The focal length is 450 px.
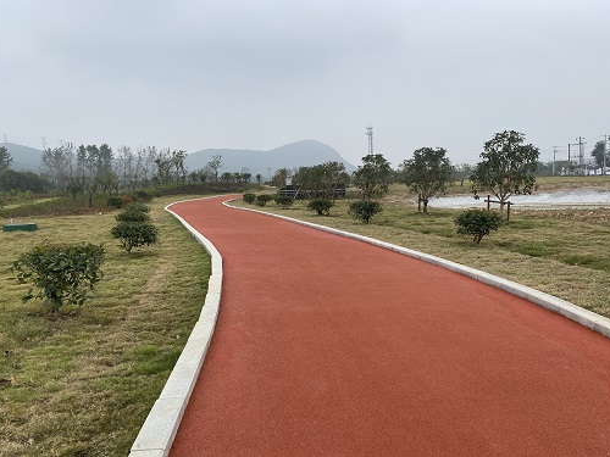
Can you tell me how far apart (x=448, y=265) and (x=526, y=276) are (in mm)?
1276

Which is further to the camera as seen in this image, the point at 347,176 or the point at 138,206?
the point at 347,176

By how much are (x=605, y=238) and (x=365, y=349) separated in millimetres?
9935

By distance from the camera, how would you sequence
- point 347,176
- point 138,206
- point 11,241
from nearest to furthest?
point 11,241, point 138,206, point 347,176

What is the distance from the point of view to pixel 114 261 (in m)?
9.60

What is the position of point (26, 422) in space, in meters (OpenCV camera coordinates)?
(-1.91, 1.33, 3.08)

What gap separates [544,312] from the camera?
5.39 meters

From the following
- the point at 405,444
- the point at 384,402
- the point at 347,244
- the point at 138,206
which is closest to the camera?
the point at 405,444

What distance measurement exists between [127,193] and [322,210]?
94.8 feet

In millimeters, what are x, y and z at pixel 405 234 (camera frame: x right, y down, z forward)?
(2867, 175, 12880)

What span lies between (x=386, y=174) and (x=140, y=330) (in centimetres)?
2114

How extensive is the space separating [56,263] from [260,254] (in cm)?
497

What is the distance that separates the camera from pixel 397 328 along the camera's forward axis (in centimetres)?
491

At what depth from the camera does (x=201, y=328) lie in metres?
4.75

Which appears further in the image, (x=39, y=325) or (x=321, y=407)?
(x=39, y=325)

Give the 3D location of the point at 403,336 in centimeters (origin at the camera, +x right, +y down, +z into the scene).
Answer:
(101, 112, 466)

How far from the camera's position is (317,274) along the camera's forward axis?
25.1 ft

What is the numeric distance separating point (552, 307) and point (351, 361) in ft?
9.48

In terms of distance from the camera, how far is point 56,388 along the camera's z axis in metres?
3.61

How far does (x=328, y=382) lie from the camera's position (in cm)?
366

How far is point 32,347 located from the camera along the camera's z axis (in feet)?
15.0

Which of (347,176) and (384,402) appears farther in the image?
(347,176)

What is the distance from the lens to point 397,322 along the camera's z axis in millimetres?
5117
